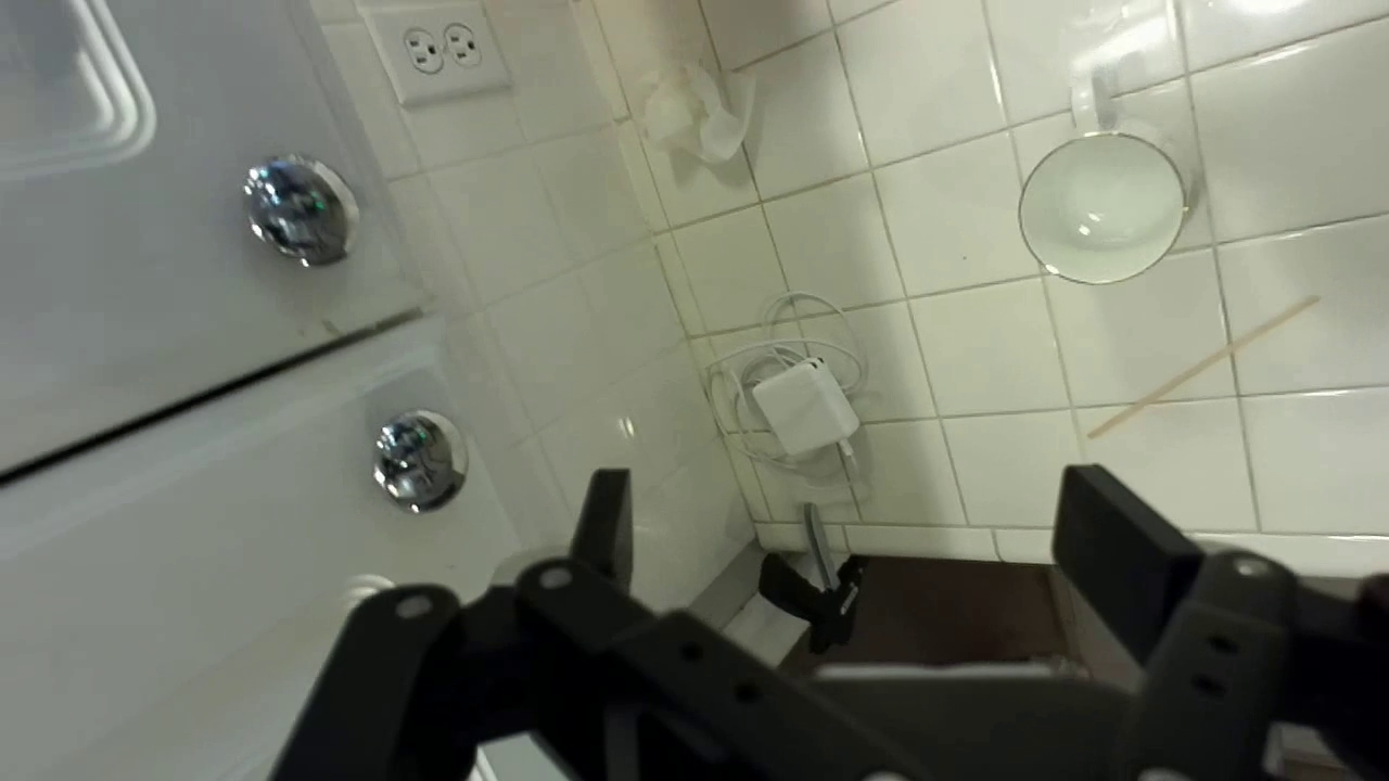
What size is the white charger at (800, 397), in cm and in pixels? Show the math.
Real size ≈ 8.1 cm
Opposite edges: (785, 370), (826, 445)
Apparent size = sqrt((826 - 785)^2 + (445 - 370)^2) = 85 px
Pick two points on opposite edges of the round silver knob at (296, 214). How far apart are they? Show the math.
Real size ≈ 2.8 cm
Opposite edges: (277, 249), (324, 165)
Apparent size = sqrt((324 - 277)^2 + (249 - 165)^2) = 96 px
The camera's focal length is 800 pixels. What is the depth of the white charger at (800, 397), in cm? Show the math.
Distance = focal length * real size / apparent size = 800 * 8.1 / 85 = 76.2 cm
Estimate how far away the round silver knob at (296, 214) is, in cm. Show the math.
Distance = focal length * real size / apparent size = 800 * 2.8 / 96 = 23.3 cm
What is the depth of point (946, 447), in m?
0.711
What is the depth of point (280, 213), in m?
0.216
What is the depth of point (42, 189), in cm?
18.8
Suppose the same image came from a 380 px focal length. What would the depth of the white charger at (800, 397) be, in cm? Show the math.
Distance = focal length * real size / apparent size = 380 * 8.1 / 85 = 36.2 cm
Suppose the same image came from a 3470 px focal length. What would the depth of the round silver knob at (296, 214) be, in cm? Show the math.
Distance = focal length * real size / apparent size = 3470 * 2.8 / 96 = 101.2 cm
